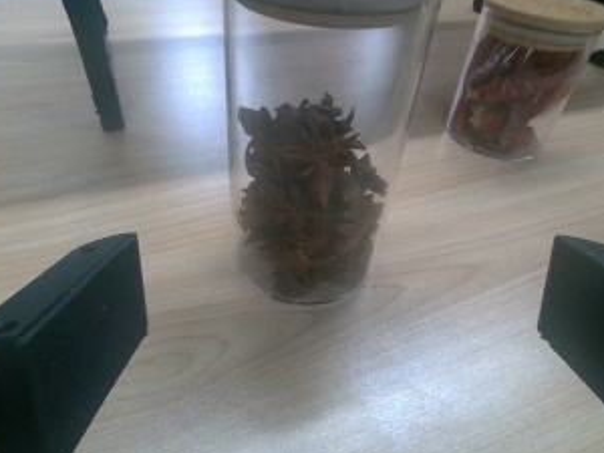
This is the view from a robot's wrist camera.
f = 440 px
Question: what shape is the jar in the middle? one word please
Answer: cylindrical

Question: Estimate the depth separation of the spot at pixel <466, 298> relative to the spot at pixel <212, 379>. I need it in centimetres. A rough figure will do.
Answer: 4 centimetres.

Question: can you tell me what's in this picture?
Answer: a gripper is reaching toward a clear jar of star anise on a light wood-grain surface, with another jar of dried red stuff behind it.

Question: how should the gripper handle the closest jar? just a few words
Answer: grip the sides gently, keep upright

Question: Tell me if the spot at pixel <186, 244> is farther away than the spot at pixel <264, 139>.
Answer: Yes.

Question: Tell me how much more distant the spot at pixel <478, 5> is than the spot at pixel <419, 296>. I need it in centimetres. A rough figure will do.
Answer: 38 centimetres.

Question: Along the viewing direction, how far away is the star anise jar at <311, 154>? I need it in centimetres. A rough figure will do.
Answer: 13 centimetres.

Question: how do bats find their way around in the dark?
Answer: most bats use echolocation, making high-pitched calls and listening for the echoes.

